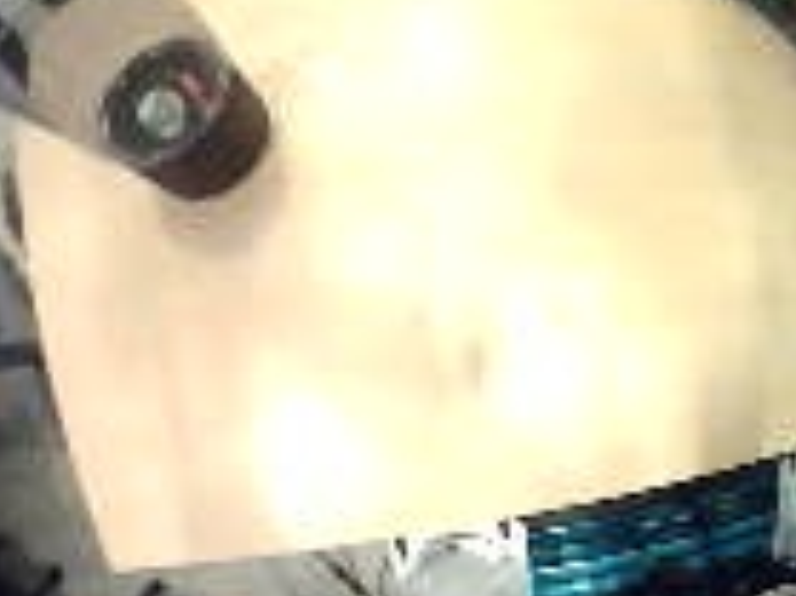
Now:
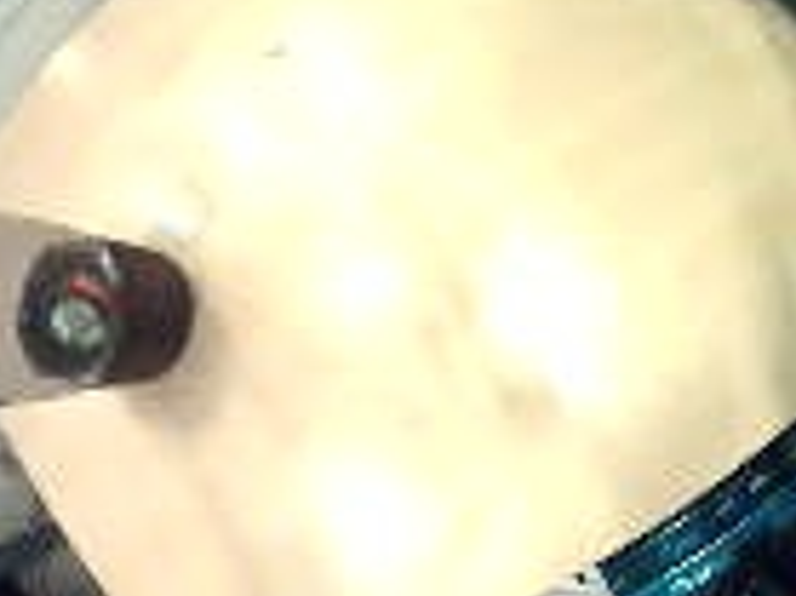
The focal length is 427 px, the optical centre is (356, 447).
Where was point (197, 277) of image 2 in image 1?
[280, 127]
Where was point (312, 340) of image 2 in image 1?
[354, 223]
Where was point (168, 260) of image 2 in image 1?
[263, 103]
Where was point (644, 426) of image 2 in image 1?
[603, 413]
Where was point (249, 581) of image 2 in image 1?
[200, 424]
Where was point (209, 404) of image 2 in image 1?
[234, 243]
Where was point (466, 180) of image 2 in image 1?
[539, 152]
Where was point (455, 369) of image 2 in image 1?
[467, 297]
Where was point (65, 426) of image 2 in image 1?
[83, 221]
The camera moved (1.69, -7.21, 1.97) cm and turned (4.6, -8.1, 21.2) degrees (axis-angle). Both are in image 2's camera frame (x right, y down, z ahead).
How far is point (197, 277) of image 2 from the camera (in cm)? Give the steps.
In image 1: (280, 127)
Lens distortion: too large to triangulate
Estimated depth ≈ 33.2 cm
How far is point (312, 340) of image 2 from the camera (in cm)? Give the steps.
In image 1: (354, 223)
Lens distortion: too large to triangulate
Estimated depth ≈ 32.6 cm
